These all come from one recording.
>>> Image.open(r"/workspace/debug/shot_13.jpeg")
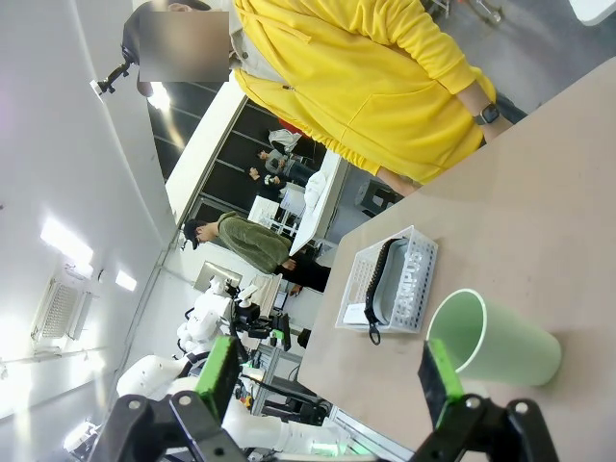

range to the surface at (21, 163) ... 1.5 metres
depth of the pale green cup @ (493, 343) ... 0.3 metres
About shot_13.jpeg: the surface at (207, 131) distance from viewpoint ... 5.8 metres
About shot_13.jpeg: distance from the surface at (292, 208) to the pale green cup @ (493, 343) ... 4.4 metres
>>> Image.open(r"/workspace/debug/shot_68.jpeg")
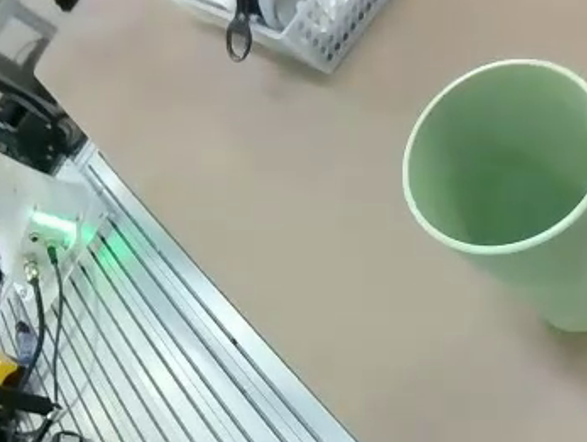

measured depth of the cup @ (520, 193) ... 0.3 metres
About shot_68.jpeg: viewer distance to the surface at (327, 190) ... 0.5 metres
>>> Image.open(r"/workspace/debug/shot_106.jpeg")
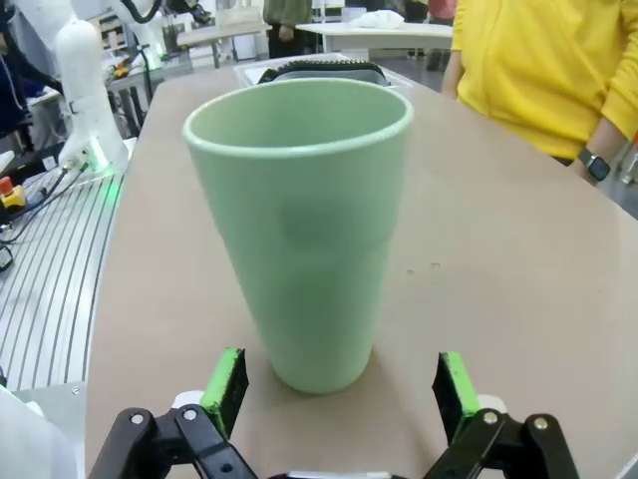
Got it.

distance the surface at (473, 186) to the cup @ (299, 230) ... 0.3 metres
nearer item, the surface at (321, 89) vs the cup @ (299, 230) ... the cup @ (299, 230)
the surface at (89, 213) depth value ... 0.7 metres
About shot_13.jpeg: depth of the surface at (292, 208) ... 4.6 metres
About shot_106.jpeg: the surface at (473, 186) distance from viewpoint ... 0.4 metres
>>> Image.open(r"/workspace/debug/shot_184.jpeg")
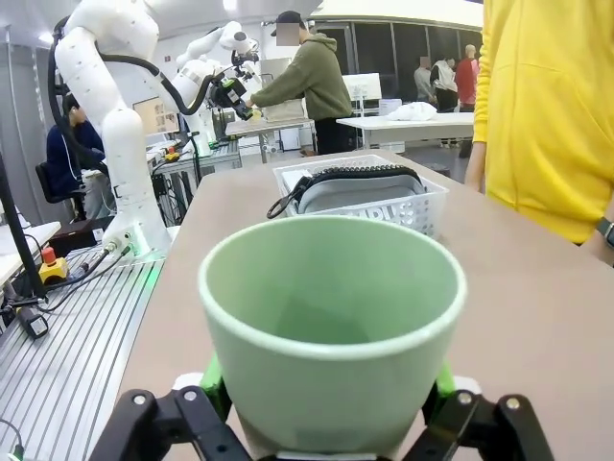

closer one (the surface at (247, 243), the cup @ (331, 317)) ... the surface at (247, 243)
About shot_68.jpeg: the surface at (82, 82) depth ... 0.9 metres
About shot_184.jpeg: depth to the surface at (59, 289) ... 0.7 metres
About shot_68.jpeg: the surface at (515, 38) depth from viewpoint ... 0.4 metres
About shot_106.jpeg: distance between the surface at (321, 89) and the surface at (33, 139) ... 2.9 metres
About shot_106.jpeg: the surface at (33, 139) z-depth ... 2.0 metres
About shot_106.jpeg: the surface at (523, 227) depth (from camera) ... 0.3 metres
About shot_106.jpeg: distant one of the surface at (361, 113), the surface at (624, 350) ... the surface at (624, 350)
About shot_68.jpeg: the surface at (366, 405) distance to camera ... 0.4 metres
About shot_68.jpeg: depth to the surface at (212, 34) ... 0.7 metres
